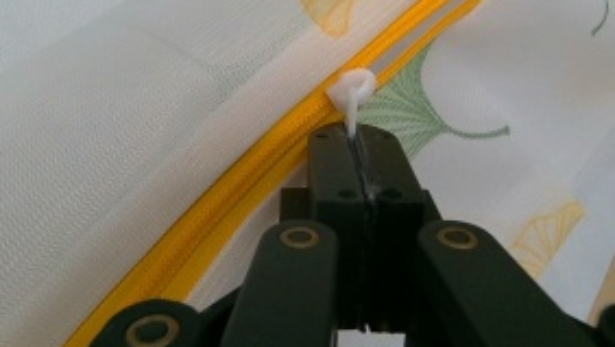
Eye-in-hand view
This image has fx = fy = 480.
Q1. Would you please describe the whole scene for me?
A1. A black gripper is holding a small white pull on a yellow-orange zipper. The zipper runs diagonally across white fabric, which is decorated with green and yellow leaf-like shapes on one side.

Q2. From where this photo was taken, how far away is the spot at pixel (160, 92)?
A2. Approximately 4in

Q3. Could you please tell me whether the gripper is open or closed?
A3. The gripper is closed, with its jaws together at the white pull.

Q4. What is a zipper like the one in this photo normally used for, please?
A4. Opening and closing fabric items

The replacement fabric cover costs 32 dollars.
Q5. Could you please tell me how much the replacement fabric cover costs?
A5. 32 dollars

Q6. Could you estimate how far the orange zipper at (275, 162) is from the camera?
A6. Approximately 5in

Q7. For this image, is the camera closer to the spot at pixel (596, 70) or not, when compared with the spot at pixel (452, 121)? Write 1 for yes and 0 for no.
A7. 0

